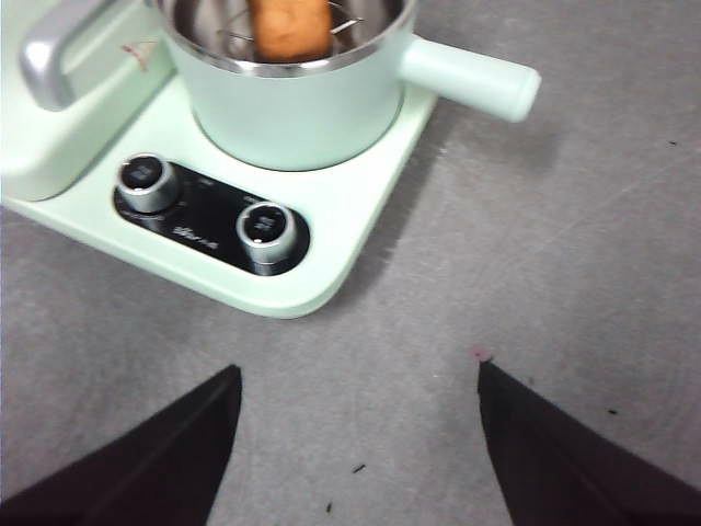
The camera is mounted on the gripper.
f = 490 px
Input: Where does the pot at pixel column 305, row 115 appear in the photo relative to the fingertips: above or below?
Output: In the photo, the pot at pixel column 305, row 115 is above the fingertips.
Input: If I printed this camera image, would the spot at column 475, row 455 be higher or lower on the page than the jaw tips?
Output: The spot at column 475, row 455 is lower in the camera image.
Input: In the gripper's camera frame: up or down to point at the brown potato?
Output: Up from the camera's view.
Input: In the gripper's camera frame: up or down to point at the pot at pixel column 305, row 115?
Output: Up from the camera's view.
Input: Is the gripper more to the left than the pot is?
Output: no
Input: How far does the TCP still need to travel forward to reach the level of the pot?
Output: 0.195 m ahead.
